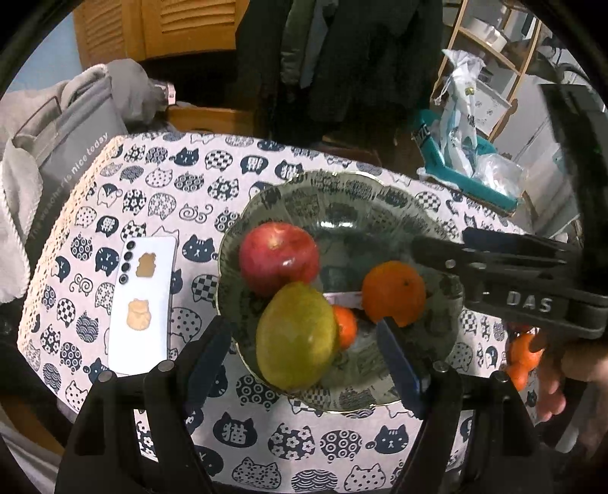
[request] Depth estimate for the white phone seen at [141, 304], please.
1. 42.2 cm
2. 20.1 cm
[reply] 2
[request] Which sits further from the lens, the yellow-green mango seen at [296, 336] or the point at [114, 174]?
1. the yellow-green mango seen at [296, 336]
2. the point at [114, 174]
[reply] 2
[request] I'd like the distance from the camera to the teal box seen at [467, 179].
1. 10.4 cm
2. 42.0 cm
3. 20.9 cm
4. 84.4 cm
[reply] 2
